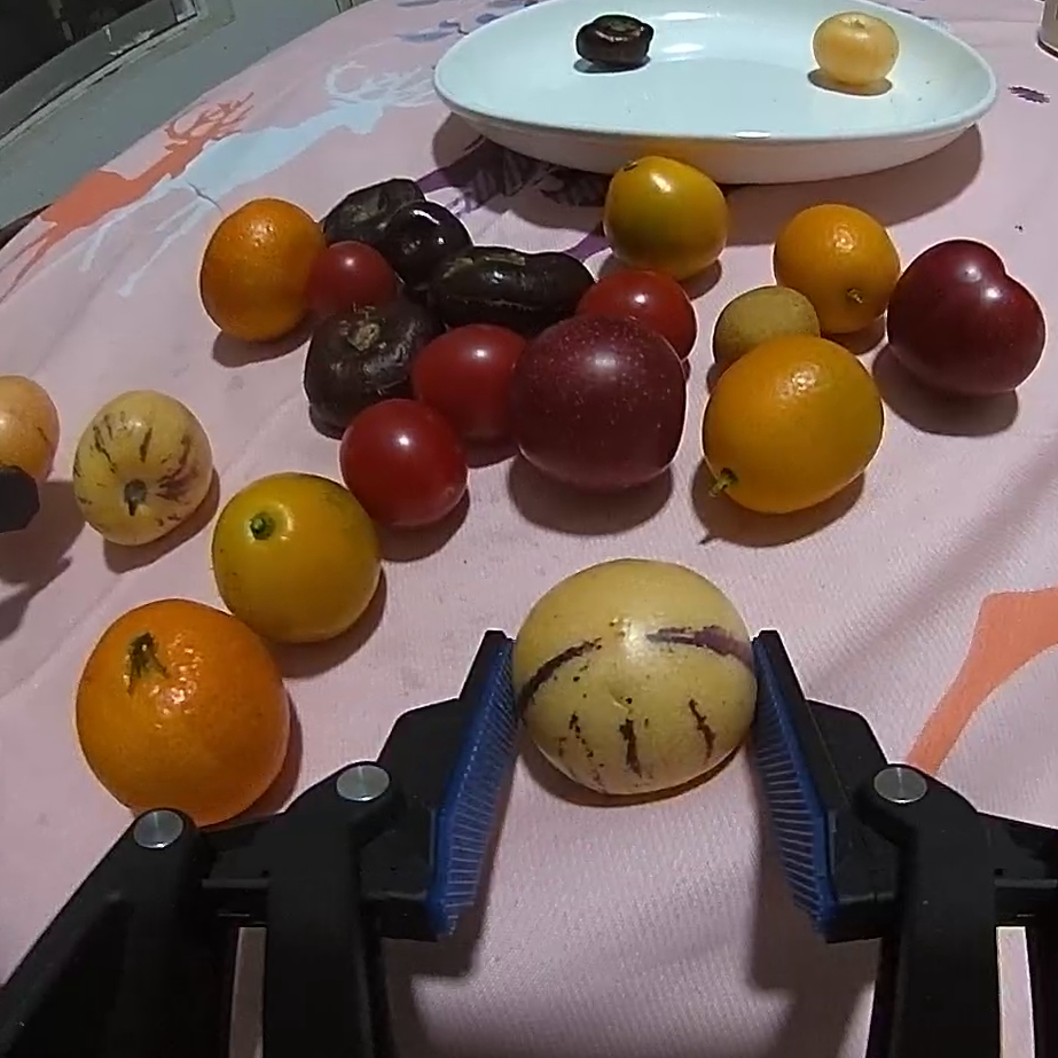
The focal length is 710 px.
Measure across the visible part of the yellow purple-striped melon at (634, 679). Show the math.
Real span: about 3.7 cm
Edge pixels: (519, 691), (750, 669)
Span in the image = sqrt((750 - 519)^2 + (691 - 669)^2) = 232 px
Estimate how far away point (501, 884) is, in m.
0.107
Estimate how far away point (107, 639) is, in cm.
10.3
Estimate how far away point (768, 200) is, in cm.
24.2
